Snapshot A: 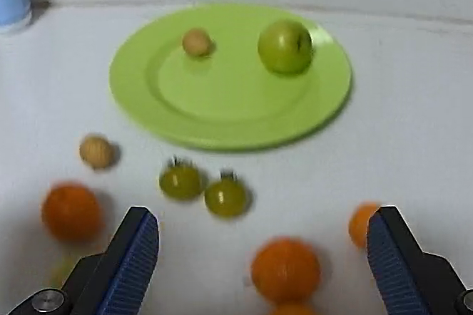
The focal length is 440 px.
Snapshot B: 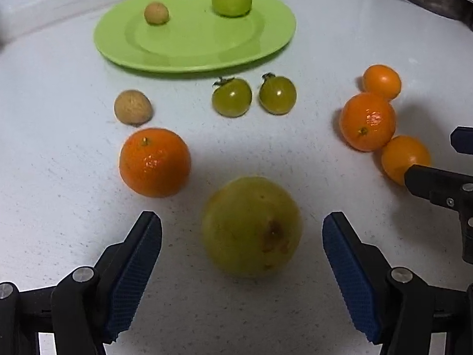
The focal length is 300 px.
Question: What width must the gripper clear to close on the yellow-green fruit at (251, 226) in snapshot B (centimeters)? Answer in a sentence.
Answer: To fit around the yellow-green fruit at (251, 226) in snapshot B, the fingers should spread 4.4 centimetres.

